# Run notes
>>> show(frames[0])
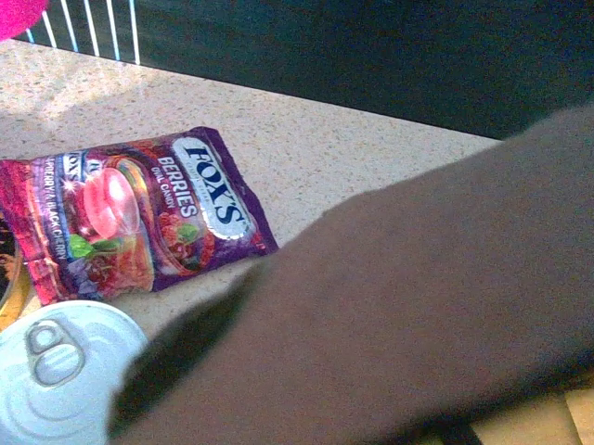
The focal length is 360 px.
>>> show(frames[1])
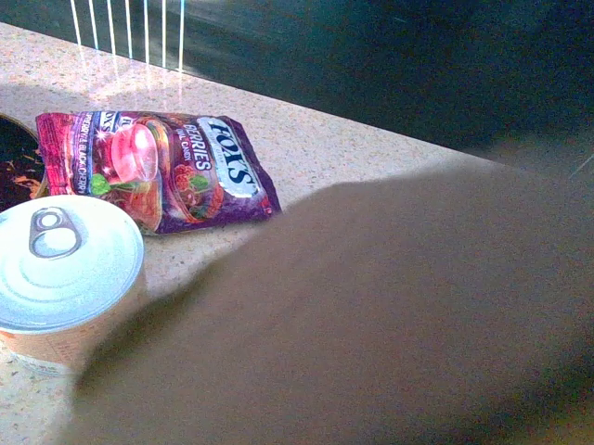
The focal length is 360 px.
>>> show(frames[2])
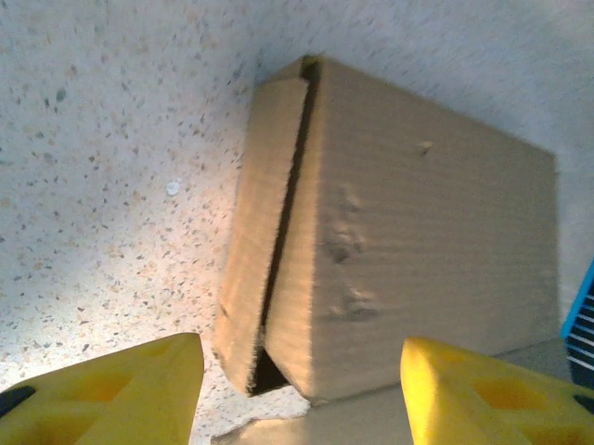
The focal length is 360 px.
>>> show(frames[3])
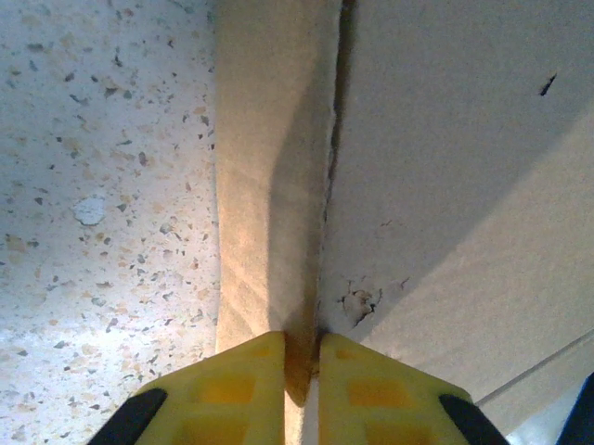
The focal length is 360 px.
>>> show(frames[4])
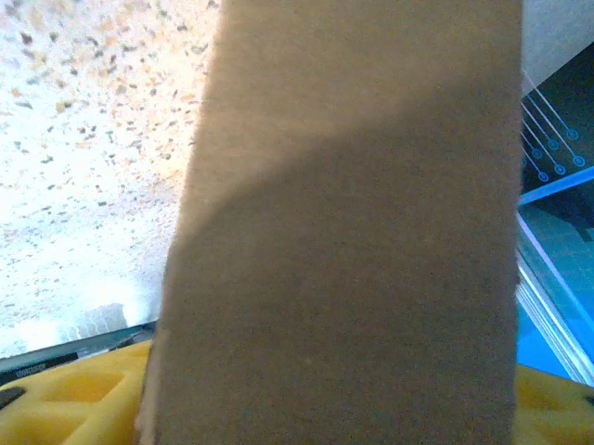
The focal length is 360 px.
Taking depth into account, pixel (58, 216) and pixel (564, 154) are 649 mm apart.
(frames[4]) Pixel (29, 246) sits 154 mm from the camera.
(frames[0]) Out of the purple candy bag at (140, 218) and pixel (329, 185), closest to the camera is the purple candy bag at (140, 218).
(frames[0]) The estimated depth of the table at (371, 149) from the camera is 383 mm.
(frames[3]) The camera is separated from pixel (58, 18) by 82 mm.
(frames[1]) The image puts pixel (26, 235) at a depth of 172 mm.
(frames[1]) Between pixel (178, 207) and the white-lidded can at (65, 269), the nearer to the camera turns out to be the white-lidded can at (65, 269).
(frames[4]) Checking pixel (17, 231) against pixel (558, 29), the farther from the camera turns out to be pixel (558, 29).
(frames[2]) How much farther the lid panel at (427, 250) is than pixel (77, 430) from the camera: 148 mm.
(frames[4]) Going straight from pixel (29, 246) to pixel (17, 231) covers 19 mm.
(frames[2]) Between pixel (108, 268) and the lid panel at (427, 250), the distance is 174 mm.
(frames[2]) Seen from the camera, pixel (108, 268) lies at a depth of 184 mm.
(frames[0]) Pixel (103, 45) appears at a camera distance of 337 mm.
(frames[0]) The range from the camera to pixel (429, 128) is 427 mm.
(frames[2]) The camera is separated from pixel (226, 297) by 203 mm.
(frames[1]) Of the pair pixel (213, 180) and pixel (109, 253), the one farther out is pixel (213, 180).
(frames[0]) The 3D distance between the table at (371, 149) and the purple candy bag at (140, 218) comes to 243 mm.
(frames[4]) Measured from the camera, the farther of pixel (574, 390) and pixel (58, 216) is pixel (58, 216).
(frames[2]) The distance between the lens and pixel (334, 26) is 225 mm.
